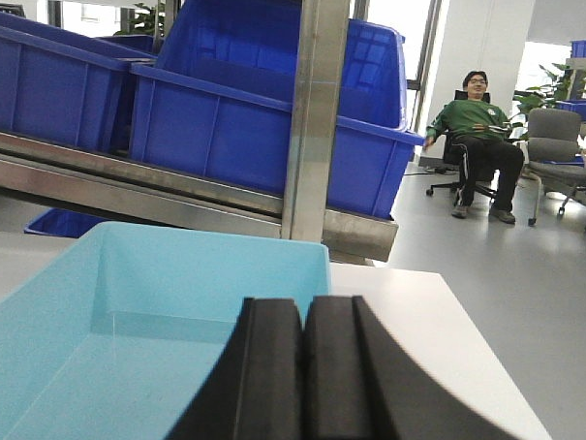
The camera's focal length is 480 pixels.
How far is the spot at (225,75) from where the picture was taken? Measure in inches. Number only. 40.8
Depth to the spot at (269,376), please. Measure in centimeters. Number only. 8.4
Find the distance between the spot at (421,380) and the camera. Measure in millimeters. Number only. 80
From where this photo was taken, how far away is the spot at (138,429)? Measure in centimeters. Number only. 38.4
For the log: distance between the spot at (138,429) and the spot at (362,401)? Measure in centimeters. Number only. 35.8
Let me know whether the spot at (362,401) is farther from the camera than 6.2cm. Yes.
